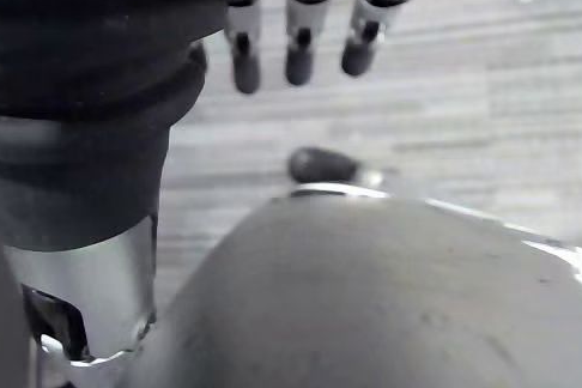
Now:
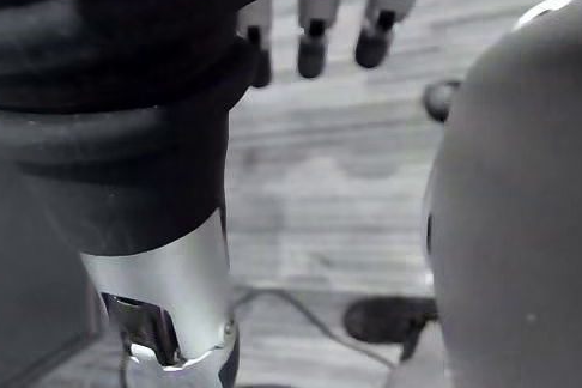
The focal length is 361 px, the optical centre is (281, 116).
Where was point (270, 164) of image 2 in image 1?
hidden
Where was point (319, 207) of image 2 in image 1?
hidden
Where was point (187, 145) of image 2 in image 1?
on the gripper
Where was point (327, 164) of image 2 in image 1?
hidden
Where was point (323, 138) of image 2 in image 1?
hidden
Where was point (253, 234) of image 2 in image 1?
hidden
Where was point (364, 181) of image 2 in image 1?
hidden
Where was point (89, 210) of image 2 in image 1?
on the gripper
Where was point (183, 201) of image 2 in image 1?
on the gripper
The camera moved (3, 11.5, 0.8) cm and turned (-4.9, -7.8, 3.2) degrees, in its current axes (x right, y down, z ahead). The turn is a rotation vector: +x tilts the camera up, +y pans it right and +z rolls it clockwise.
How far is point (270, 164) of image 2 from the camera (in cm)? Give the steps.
Same point in image 1: hidden, so can't triangulate
Depth ≈ 57.7 cm
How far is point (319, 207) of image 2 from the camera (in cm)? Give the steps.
Same point in image 1: hidden, so can't triangulate
Depth ≈ 55.5 cm
